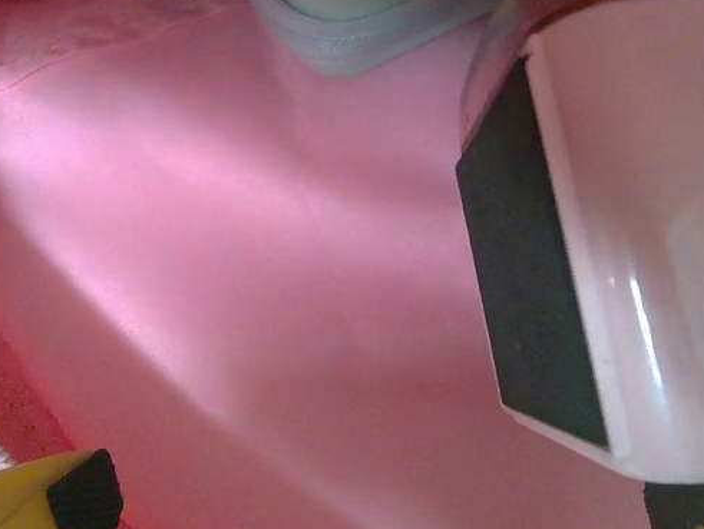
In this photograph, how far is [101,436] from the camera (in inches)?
6.65

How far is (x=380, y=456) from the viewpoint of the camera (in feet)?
0.530

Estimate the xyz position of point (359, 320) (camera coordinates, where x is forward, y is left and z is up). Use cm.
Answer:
(17.1, -0.2, -1.7)

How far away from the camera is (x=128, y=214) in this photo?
18.1cm

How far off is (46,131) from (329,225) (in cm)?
9.6

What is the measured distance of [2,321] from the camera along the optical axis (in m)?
0.176

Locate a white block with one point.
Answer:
(628, 237)

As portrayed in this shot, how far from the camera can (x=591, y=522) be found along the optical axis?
151 mm

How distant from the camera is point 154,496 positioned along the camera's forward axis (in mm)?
162

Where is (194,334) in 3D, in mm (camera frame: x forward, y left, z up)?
(175, 48, -22)

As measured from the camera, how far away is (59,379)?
172 millimetres

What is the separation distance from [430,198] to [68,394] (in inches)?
4.87

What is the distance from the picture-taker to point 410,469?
160 mm

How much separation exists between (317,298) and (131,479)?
0.075m

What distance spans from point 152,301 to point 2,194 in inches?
2.35
